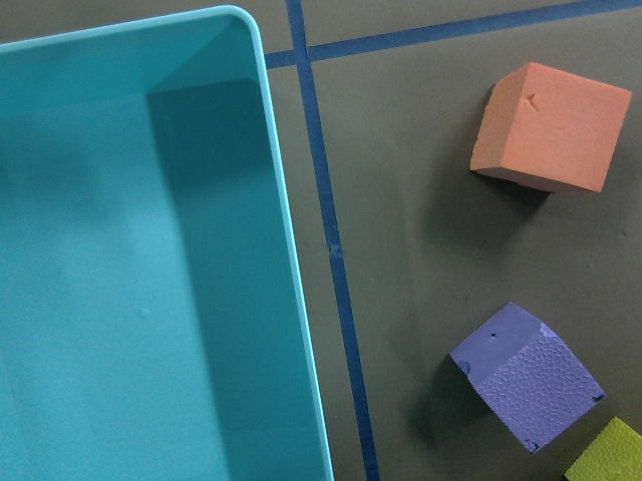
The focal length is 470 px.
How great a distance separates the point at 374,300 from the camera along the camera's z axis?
341mm

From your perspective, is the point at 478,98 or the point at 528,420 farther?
the point at 478,98

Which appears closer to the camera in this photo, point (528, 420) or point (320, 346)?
point (528, 420)

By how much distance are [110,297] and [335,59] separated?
231 millimetres

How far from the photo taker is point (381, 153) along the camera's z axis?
0.326 meters

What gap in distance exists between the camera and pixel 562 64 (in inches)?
12.60

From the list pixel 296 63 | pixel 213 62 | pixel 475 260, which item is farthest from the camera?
pixel 475 260

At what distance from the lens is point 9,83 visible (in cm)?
25.9

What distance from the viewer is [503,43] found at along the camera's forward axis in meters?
0.317

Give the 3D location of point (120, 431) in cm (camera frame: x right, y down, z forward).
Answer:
(-15.1, 14.2, 35.1)

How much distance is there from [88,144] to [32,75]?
0.073 metres

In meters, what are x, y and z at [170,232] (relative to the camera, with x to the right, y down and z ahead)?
(-0.107, -0.007, 0.331)

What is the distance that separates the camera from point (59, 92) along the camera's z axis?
0.289 m

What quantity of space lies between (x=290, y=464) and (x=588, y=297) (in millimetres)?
257

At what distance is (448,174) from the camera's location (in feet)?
1.079

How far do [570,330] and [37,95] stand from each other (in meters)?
0.398

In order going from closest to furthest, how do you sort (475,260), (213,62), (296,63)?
(213,62)
(296,63)
(475,260)

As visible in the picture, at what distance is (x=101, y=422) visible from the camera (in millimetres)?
349

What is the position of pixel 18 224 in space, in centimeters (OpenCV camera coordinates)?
(-21.3, -1.3, 32.8)

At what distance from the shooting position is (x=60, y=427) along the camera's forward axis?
1.145 ft

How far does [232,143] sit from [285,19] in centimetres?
9.0

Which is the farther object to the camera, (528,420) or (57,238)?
(57,238)

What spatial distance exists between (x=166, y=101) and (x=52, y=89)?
68mm
